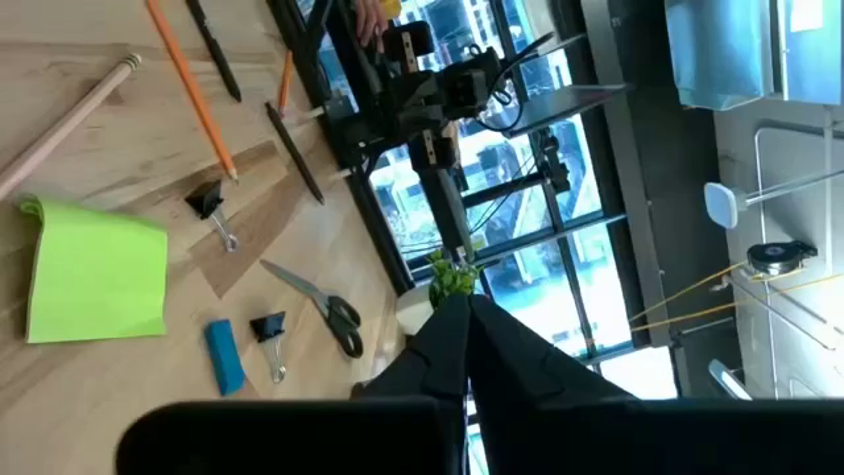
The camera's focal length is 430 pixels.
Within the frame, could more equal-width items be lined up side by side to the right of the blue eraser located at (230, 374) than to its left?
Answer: yes
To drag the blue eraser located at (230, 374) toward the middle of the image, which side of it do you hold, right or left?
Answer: right
